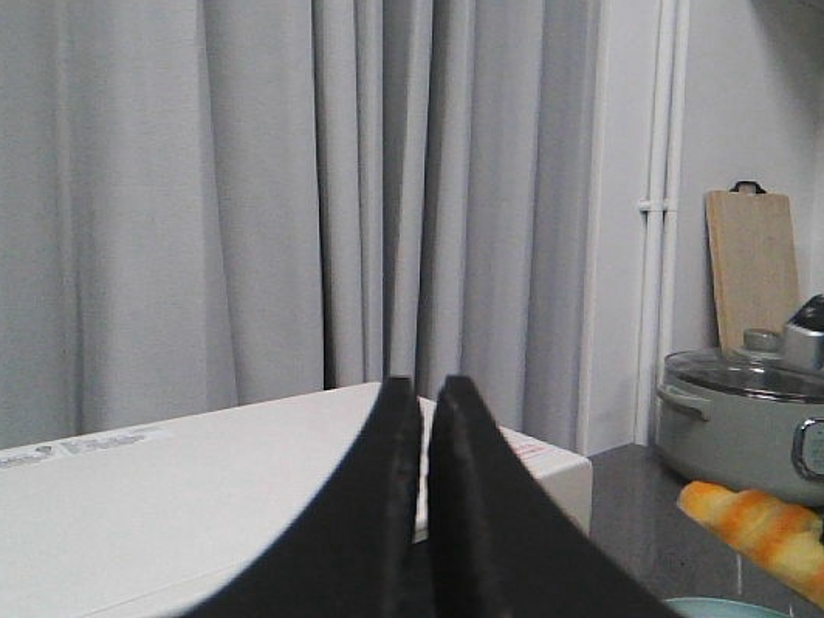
Up or down, going by the wrist camera, to point the end effector at the oven at x=168, y=496?
down
After going 10 in forward, am I still short of the oven at x=168, y=496? (Y/N)
N
Is the oven at x=168, y=496 sitting left or right of the fingertips?
left
